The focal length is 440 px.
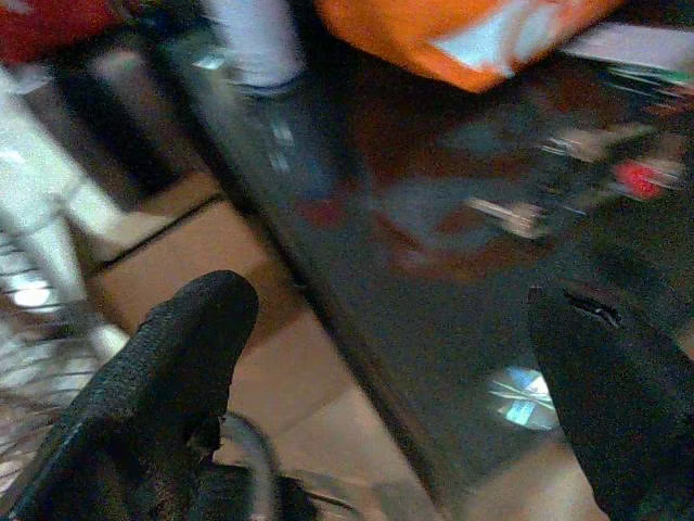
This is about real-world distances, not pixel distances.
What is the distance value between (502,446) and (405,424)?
0.167 ft

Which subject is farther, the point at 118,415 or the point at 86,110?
the point at 86,110

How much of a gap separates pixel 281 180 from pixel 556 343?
0.294 meters

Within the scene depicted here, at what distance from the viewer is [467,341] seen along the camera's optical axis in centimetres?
24.3

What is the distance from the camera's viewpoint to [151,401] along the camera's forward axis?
0.202ft

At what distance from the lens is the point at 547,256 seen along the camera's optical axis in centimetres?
25.7

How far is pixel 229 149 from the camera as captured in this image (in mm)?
398

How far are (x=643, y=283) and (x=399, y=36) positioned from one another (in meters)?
0.230

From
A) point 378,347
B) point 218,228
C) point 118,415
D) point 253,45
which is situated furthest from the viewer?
point 218,228

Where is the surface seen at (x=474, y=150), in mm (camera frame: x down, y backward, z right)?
(-79, -318, 89)

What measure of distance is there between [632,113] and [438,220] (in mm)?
153

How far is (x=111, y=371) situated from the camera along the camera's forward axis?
6.3 centimetres

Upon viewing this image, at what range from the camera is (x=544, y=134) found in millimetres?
309

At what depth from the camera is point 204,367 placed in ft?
0.249

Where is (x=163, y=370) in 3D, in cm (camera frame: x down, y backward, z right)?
(1.6, -6.4, -2.7)

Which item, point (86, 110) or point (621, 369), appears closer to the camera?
point (621, 369)

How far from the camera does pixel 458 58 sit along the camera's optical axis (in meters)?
0.324

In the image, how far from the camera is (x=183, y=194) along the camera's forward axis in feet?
2.915

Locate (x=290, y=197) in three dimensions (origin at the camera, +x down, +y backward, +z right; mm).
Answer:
(-49, -341, -47)

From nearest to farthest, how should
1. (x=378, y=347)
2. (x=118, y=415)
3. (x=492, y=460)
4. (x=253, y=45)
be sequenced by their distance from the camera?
(x=118, y=415) → (x=492, y=460) → (x=378, y=347) → (x=253, y=45)

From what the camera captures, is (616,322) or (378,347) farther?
(378,347)

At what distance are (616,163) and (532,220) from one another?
0.068 m

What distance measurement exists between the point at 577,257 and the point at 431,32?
185mm
